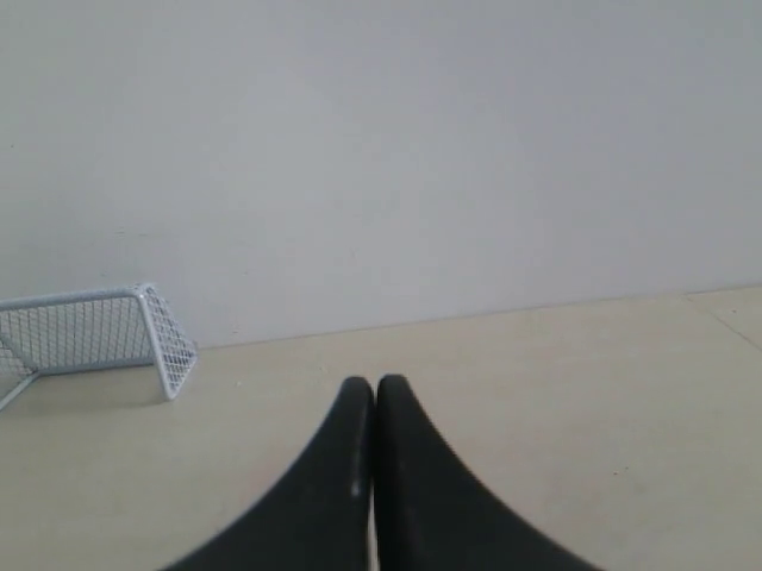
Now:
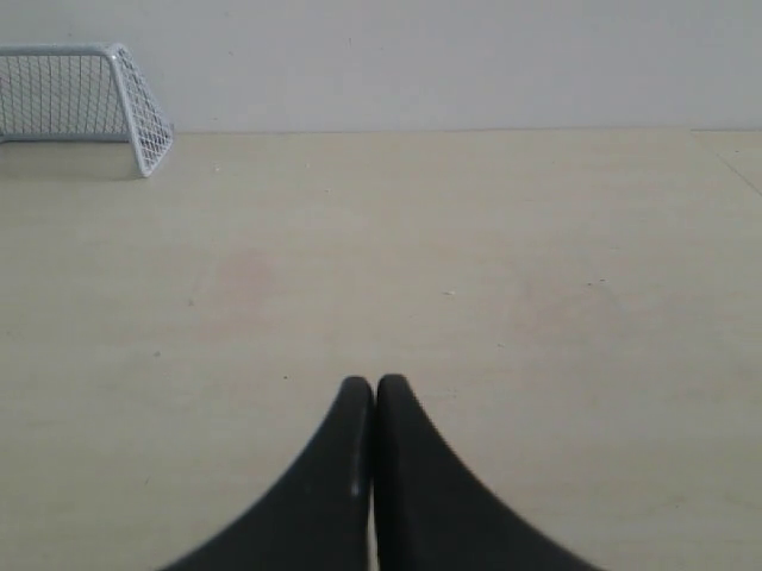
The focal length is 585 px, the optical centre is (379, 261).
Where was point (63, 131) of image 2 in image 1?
[94, 360]
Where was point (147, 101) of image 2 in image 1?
[171, 328]
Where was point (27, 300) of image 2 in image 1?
[57, 548]
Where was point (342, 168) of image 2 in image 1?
[355, 367]
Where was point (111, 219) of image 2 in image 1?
[137, 448]
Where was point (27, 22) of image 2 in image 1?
[65, 270]
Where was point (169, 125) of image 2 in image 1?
[192, 344]
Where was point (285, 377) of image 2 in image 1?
out of view
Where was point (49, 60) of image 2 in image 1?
[83, 304]
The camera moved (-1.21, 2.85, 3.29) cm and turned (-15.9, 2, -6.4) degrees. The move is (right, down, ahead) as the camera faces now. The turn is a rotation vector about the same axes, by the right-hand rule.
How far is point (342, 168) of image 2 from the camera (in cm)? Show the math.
Match in image 1: (355, 367)
Lens distortion: small
Without the rotation = (355, 367) rotated by (15.9, -2, 6.4) degrees = (332, 199)
Shift in y = 199 − 168 = 31 px
Pixels from centre = 199 − 261 = -62 px
Depth = (focal length × move down − pixels from centre × move ahead) / shift = (585 × 2.85 − (-62) × 3.29) / 31 = (1667.25 − (-203.98)) / 31 = 1871.23 / 31 = 60.4 cm
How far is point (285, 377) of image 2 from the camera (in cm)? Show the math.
Match in image 1: out of view, so can't triangulate
Depth ≈ 36.3 cm
